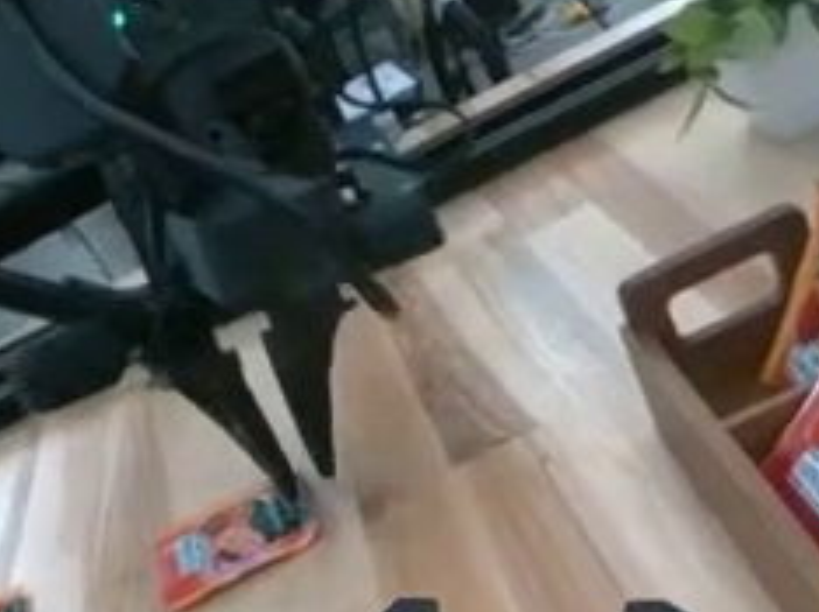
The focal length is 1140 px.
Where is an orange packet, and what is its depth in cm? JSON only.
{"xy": [253, 529], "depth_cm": 49.6}
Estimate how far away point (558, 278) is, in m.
0.572
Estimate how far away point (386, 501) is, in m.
0.476
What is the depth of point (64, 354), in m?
0.430
